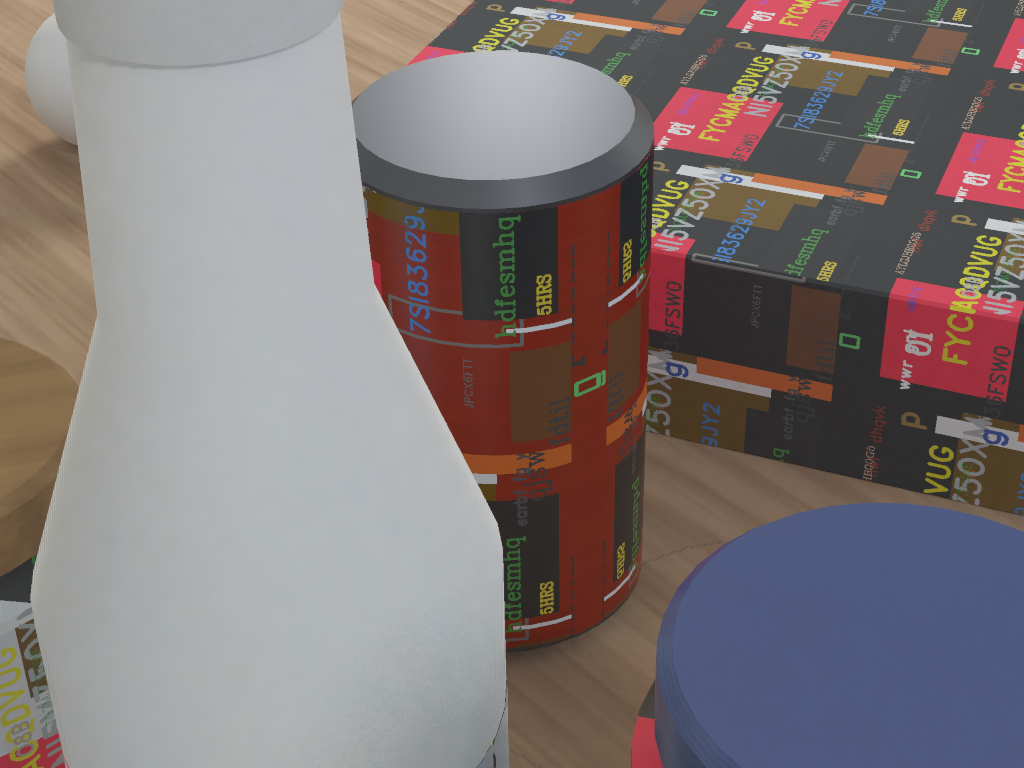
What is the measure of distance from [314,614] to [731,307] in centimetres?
26.3

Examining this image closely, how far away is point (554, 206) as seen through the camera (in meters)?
0.353

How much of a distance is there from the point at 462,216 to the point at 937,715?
0.159 meters

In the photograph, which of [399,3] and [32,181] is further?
[399,3]

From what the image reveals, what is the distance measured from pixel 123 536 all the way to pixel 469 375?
16.8cm

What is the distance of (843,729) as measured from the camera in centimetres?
22.2

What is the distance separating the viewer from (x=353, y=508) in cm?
21.0

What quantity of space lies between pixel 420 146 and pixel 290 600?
170 millimetres

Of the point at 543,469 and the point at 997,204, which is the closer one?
the point at 543,469

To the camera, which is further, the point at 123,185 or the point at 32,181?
the point at 32,181

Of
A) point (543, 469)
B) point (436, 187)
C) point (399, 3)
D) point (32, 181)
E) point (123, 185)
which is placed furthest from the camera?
point (399, 3)

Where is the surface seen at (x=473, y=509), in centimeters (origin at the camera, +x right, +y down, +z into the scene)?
(-0.5, 1.6, 22.9)

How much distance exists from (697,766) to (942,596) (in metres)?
0.043

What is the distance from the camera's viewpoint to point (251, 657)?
0.688 ft

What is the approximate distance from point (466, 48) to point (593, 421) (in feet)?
0.664

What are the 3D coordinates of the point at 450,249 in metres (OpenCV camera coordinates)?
(-0.012, -0.026, 0.357)

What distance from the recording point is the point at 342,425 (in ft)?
0.680

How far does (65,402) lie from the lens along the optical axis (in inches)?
12.88

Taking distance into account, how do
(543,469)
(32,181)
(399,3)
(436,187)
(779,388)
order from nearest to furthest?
(436,187) < (543,469) < (779,388) < (32,181) < (399,3)

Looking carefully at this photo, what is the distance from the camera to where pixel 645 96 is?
527mm

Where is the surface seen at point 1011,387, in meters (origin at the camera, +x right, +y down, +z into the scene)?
(0.119, 0.001, 0.439)

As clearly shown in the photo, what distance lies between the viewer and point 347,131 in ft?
0.651

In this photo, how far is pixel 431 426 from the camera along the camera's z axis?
0.222 metres
